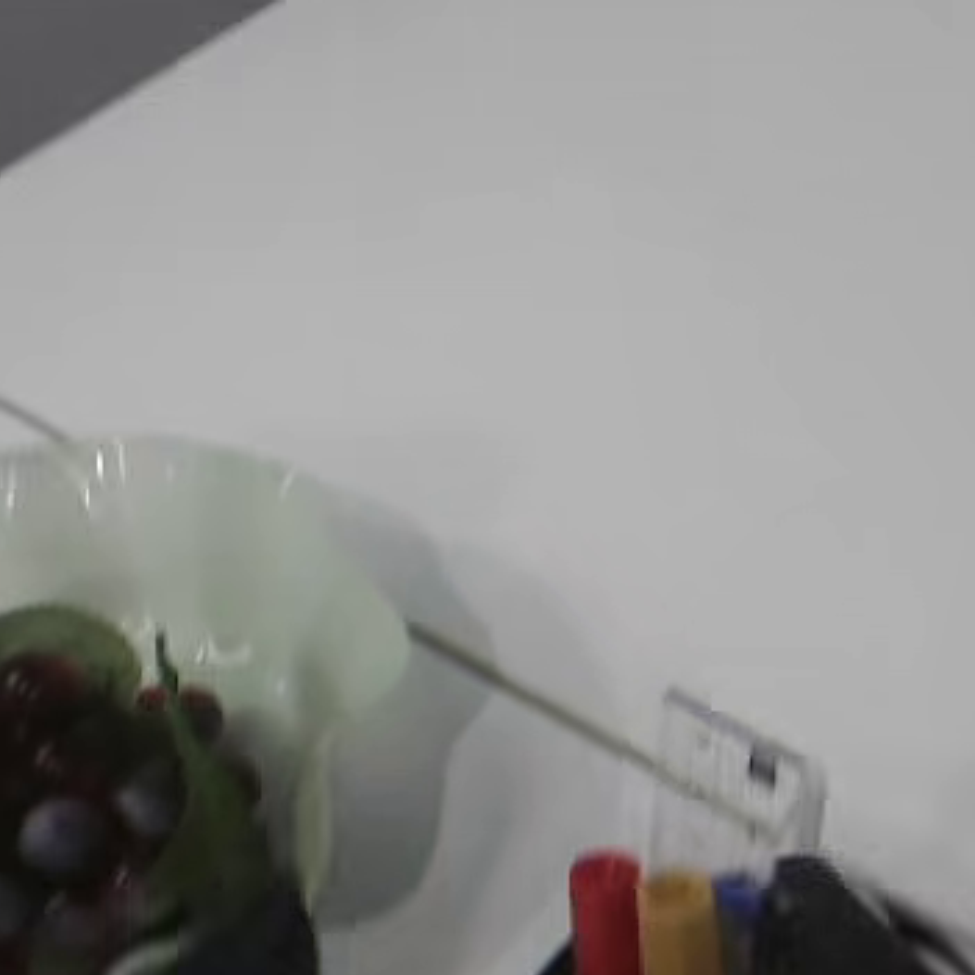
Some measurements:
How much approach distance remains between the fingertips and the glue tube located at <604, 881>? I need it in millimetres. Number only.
76
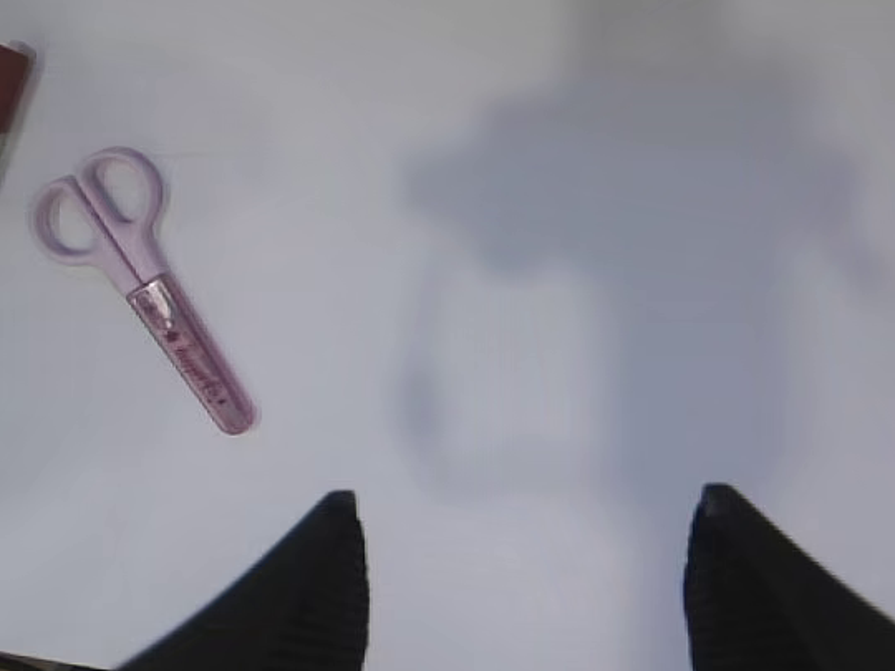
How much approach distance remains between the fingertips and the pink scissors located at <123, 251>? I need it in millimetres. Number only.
212
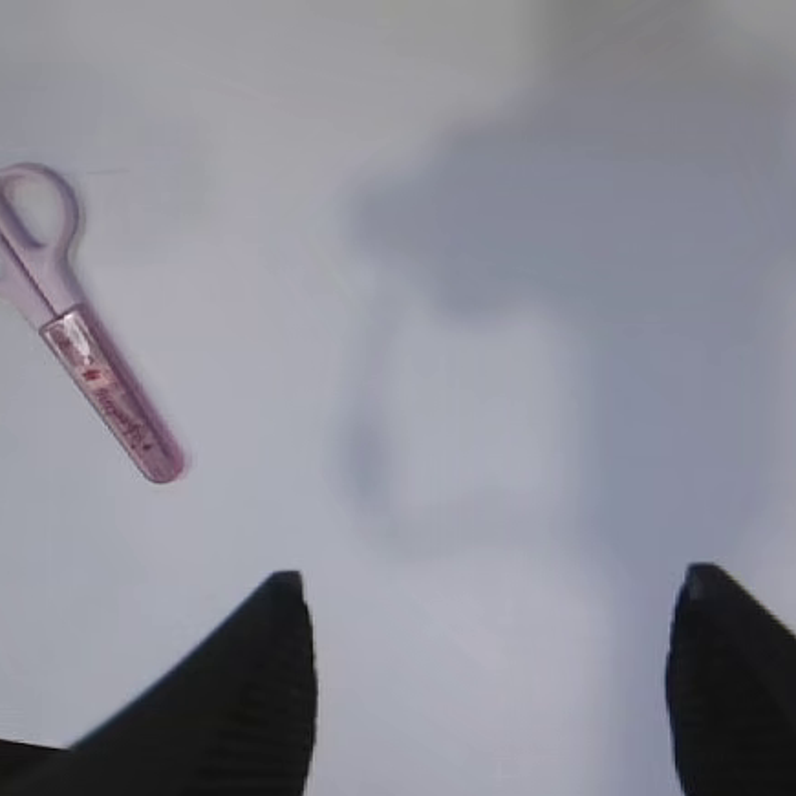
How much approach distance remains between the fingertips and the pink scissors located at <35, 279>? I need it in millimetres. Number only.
213
